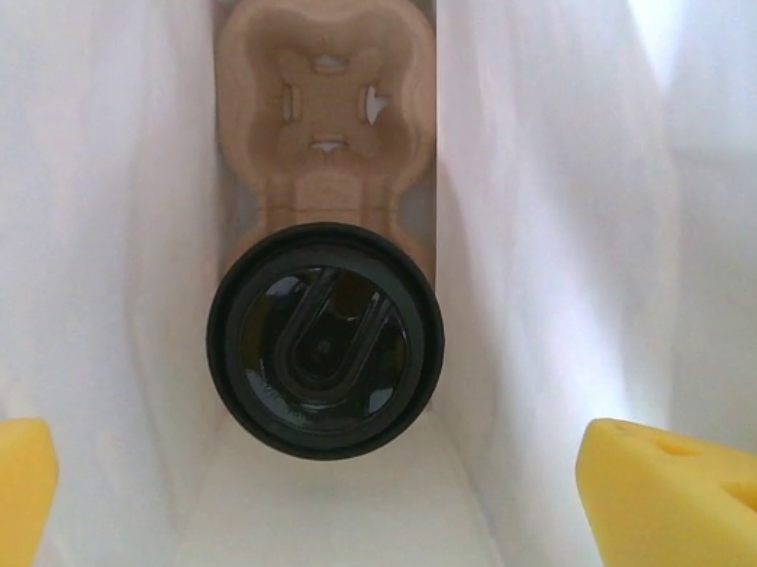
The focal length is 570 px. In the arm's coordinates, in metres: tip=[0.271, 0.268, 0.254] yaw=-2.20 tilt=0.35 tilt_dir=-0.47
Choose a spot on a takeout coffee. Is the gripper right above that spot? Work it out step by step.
Takeout coffee: at (324, 342)
Spot straight below the gripper: (334, 301)
Error right in the image ≈ -0.004 m
Error up in the image ≈ -0.015 m
Image right, in the arm's axes = (cos(yaw), sin(yaw)) = (cos(-2.20), sin(-2.20)) = (-0.589, -0.808)
Image up, in the arm's axes = (-sin(yaw), cos(yaw)) = (0.808, -0.589)
Move = error right · image right + error up · image up = -0.004 · (-0.589, -0.808) + (-0.015) · (0.808, -0.589) = (-0.010, 0.012) m
Target = tip + move = (0.271, 0.268) + (-0.010, 0.012) = (0.261, 0.280) m
Length of the move = √((-0.010)² + 0.012²) = 0.016 m
Lined up (within 0.02 m)? 0.016 < 0.02, so yes
